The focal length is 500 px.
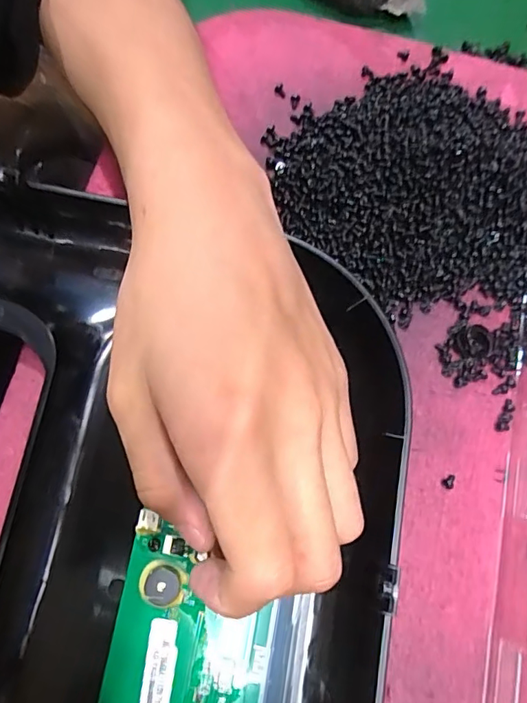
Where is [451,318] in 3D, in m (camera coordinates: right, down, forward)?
(0.090, -0.016, 0.246)

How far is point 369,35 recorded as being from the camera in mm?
281

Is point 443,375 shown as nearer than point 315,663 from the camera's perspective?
No

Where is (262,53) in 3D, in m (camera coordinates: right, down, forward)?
(-0.001, -0.160, 0.274)

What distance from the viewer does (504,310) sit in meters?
0.247

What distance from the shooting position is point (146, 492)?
0.157 metres

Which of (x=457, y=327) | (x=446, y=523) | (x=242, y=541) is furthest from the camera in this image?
(x=457, y=327)

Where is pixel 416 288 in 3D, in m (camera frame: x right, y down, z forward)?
(0.072, -0.030, 0.244)

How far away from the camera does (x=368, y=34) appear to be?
28.0 centimetres

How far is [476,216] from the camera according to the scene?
24.7cm

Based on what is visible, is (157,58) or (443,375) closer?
(157,58)

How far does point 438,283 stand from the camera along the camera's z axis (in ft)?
0.804

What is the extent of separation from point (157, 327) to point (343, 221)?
0.128m

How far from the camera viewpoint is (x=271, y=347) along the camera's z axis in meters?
0.146

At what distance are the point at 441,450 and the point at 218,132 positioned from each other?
0.541 feet

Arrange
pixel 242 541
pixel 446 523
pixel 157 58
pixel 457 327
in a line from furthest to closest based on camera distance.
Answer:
pixel 457 327, pixel 446 523, pixel 157 58, pixel 242 541

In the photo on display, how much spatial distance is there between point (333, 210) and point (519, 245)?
93 millimetres

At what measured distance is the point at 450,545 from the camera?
0.718ft

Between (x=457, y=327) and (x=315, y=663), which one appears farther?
(x=457, y=327)

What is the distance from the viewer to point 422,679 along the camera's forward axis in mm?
204

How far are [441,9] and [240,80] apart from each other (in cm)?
16.0

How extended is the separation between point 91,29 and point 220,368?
16.8 cm

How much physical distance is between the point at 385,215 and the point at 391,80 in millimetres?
87
